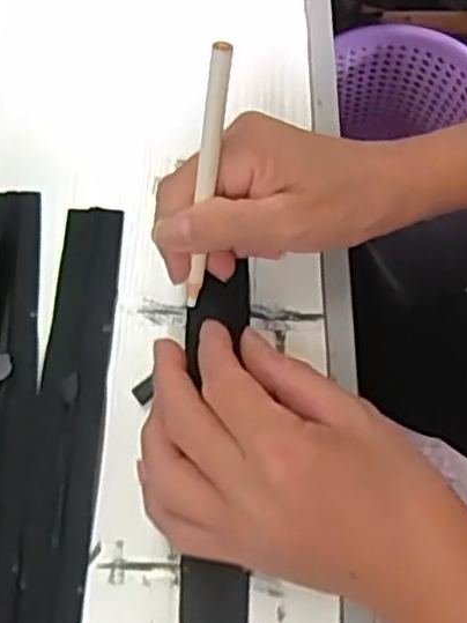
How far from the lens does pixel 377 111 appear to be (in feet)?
3.305

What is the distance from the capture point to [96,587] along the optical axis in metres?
0.372

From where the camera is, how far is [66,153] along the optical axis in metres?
0.418

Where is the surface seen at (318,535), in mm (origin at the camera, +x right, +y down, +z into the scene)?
(31, 80, 311)

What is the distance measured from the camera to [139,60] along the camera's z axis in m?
0.432

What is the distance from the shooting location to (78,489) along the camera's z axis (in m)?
0.379

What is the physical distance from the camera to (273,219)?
343 mm

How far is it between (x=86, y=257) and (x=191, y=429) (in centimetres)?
12.0

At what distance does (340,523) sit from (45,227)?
0.691 feet

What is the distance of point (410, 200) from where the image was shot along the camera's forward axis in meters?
0.363

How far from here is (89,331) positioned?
39.3 cm

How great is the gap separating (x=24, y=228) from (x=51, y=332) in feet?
0.193

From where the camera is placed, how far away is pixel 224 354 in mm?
345

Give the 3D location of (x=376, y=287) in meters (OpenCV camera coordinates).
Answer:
(0.093, -0.018, 0.515)

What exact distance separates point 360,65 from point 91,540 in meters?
0.760

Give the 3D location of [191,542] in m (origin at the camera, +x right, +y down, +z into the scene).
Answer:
(-0.018, 0.091, 0.339)

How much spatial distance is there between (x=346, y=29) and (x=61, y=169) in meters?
0.643

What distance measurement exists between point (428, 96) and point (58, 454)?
0.768 metres
